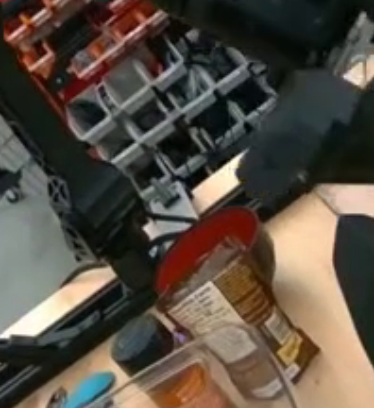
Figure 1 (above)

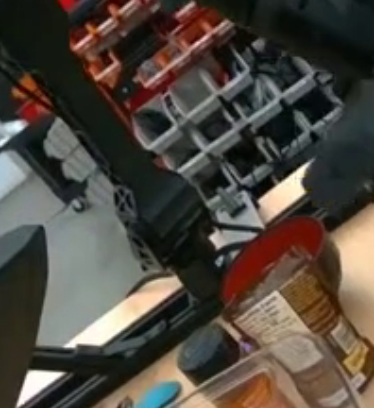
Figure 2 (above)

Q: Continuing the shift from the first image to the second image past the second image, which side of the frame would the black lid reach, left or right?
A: Right.
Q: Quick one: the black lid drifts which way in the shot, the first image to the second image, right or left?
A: Right.
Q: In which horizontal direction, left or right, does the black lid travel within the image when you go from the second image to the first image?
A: Left.
